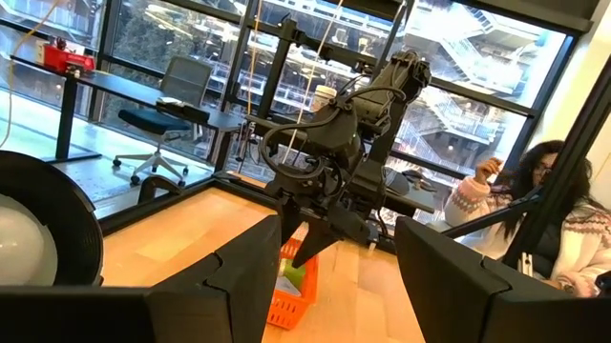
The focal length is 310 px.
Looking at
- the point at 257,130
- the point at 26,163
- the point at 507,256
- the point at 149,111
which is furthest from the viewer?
the point at 149,111

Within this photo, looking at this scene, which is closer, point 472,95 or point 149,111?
point 149,111

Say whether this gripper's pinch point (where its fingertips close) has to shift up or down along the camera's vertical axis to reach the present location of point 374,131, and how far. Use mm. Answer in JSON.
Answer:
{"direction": "up", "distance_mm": 81}

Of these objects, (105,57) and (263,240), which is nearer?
(263,240)

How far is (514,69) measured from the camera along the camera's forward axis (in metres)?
3.072

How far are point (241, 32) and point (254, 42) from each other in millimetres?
174

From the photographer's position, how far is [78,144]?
2.974m

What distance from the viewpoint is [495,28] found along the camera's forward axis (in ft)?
9.949

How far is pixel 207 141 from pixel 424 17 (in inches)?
102.49

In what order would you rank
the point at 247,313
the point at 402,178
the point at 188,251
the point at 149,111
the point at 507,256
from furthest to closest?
the point at 149,111, the point at 402,178, the point at 507,256, the point at 188,251, the point at 247,313

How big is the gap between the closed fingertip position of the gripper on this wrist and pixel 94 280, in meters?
0.204

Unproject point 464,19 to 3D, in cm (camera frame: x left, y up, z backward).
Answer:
(-155.8, 155.1, -305.6)

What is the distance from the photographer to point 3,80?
3.257 meters

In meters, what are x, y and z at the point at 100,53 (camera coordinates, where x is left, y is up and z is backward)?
(2.310, 1.345, -3.400)

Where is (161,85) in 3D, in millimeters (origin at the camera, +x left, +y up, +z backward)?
(1542, 940, -3231)

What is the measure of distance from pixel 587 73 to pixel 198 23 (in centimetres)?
372.3

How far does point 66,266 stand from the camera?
0.755ft

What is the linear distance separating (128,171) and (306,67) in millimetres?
2010

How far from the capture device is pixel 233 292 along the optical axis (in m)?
0.060

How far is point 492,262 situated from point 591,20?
3952 millimetres

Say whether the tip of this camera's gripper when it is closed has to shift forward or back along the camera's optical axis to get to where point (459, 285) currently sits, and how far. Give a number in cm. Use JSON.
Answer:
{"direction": "back", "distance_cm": 4.2}

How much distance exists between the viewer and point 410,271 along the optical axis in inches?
3.59

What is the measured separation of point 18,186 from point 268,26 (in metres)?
3.502

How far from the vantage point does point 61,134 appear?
8.271 ft

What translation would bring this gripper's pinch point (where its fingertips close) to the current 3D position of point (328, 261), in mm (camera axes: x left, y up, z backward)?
(-30, -152, -497)

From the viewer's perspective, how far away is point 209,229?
572 mm

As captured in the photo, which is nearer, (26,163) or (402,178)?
(26,163)
